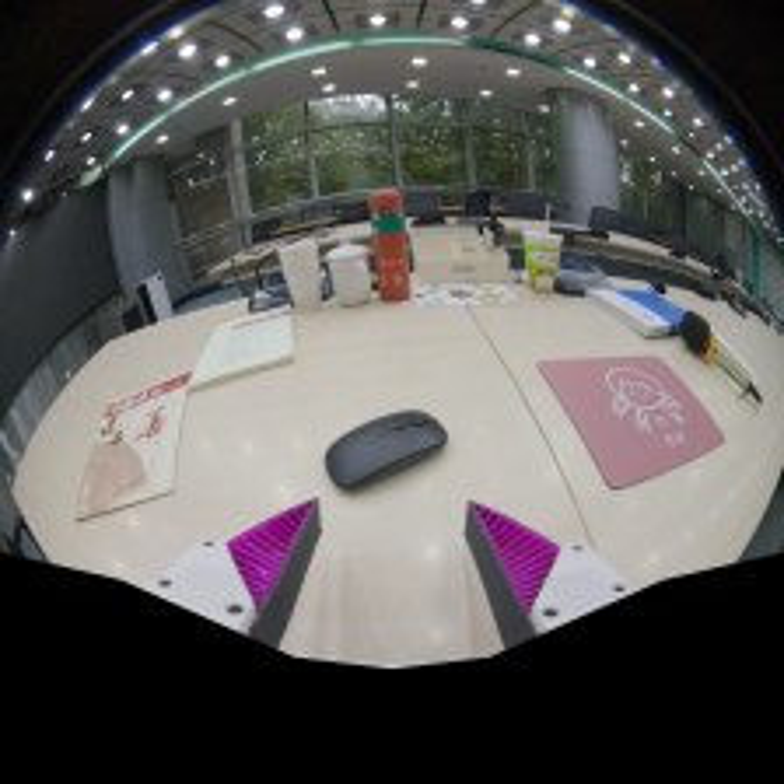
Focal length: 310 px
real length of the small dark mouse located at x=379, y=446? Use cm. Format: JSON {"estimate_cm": 10.5}
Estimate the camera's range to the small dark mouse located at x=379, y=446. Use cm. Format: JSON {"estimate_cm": 25.8}
